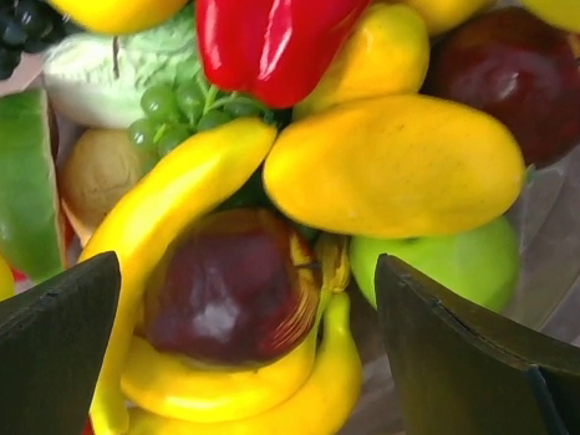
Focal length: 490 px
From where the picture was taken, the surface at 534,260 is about 0.293m away.
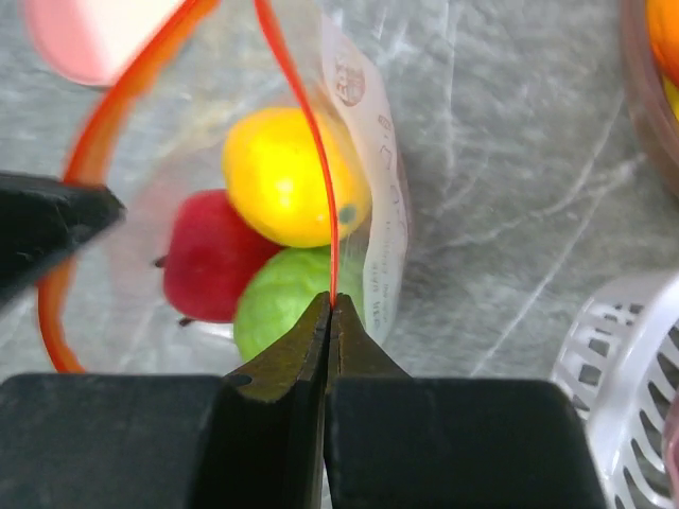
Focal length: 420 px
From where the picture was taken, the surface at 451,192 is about 0.369m away.
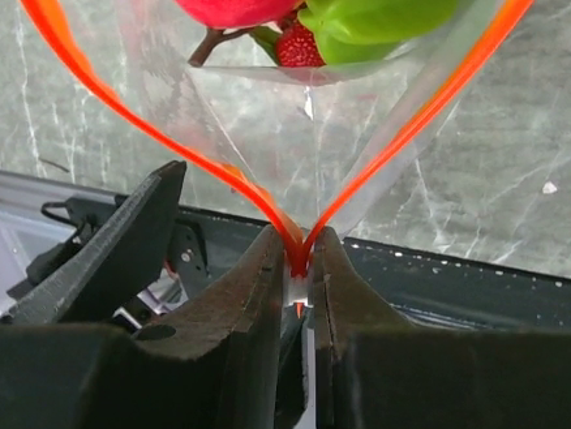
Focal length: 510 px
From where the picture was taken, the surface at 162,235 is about 0.214m away.
